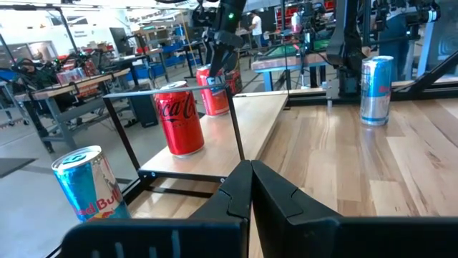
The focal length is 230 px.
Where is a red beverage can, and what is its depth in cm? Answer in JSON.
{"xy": [175, 103], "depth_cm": 37.3}
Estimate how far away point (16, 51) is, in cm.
338.8
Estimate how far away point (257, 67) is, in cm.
178.8
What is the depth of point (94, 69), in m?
3.281
